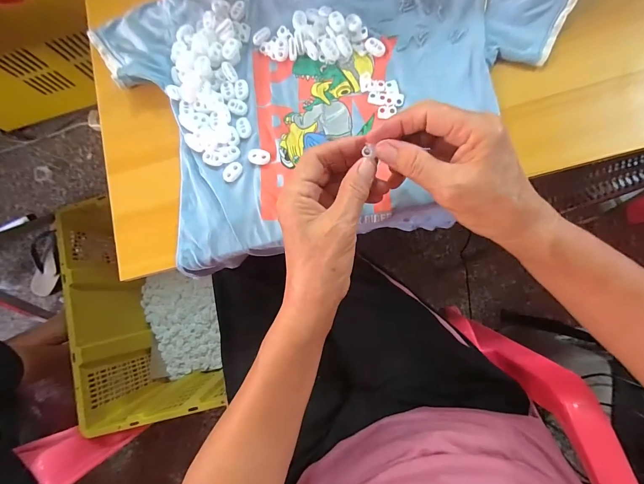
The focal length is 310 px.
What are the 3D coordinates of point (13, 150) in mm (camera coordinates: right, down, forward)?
(-973, -287, 988)

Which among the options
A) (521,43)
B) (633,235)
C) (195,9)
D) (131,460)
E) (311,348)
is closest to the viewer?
(311,348)

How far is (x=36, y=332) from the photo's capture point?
0.837m

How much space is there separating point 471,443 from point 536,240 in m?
0.220

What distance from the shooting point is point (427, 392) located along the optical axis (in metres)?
0.411

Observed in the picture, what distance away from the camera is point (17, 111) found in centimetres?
100.6

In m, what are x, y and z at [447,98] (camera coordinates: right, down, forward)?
(0.127, -0.145, 0.317)

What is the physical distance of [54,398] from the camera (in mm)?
885

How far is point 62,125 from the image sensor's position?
1086 mm

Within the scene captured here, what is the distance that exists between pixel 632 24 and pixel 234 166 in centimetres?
42.4

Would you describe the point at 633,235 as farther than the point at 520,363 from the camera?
Yes

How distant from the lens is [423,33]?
329mm

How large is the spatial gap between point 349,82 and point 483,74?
13.4cm

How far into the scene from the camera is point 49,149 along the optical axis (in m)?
0.996

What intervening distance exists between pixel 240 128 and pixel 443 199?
0.224 m

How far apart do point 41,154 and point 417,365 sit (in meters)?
1.226

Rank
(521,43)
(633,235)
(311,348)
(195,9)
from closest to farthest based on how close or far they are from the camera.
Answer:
(311,348)
(521,43)
(195,9)
(633,235)

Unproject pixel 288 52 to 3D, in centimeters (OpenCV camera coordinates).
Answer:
(-3.6, -20.5, 34.0)

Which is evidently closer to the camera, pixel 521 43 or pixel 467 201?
pixel 467 201

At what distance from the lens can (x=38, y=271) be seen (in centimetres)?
91.0

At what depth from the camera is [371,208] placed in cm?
31.1

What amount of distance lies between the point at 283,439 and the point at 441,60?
1.278 feet

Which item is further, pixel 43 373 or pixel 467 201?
pixel 43 373
